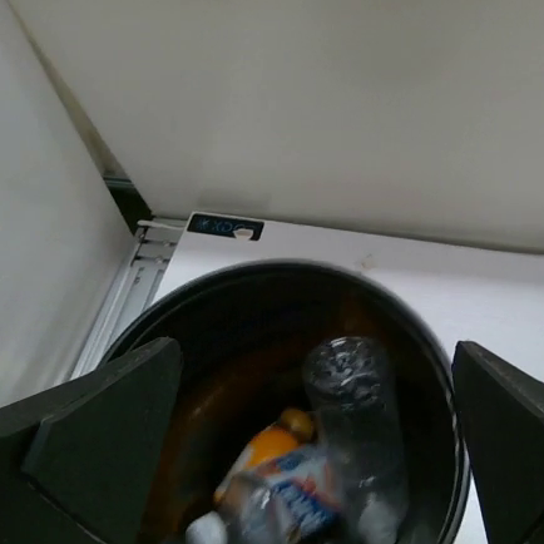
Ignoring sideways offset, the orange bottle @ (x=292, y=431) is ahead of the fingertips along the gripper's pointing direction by 91 millimeters.
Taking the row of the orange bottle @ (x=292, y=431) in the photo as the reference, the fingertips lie above it.
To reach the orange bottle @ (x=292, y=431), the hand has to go left.
